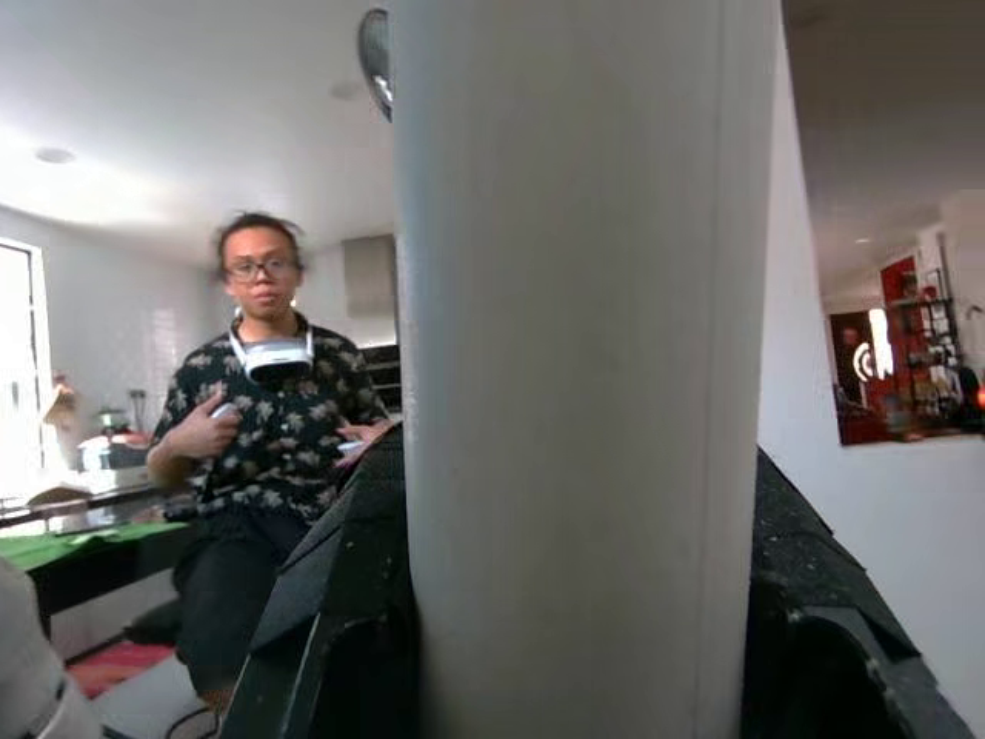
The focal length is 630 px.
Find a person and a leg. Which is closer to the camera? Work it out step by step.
Person: at (268, 448), depth ≈ 132.0 cm
Leg: at (587, 370), depth ≈ 5.4 cm
Comparison: 5.4 < 132.0
Closer to the camera: leg
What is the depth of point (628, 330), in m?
0.054
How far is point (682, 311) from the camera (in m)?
0.055
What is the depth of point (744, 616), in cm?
6.1
